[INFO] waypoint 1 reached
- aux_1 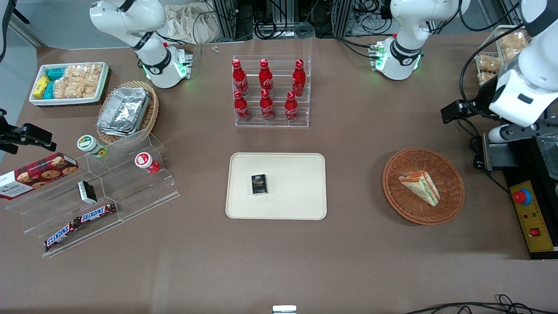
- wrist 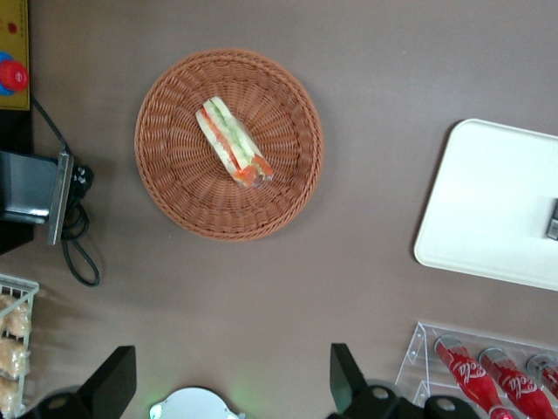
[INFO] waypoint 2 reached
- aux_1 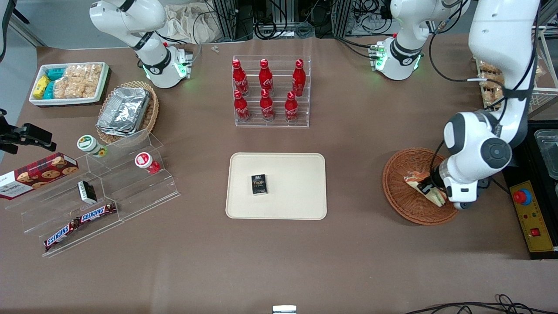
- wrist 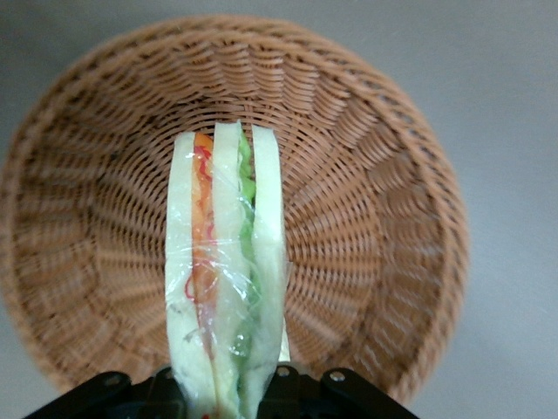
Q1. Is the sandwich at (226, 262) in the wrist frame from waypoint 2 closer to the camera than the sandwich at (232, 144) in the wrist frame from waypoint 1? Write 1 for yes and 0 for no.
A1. 1

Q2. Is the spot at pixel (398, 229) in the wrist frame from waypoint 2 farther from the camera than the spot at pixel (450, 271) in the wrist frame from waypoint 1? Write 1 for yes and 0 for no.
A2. 0

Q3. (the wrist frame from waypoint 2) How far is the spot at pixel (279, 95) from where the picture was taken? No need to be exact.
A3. 22 cm

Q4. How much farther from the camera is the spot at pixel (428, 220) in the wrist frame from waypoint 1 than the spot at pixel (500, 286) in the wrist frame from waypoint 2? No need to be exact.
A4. 34 cm

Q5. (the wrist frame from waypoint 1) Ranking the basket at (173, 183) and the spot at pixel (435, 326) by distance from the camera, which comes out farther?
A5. The spot at pixel (435, 326)

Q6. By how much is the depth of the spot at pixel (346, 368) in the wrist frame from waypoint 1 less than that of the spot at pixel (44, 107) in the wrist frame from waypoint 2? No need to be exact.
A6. 7 cm

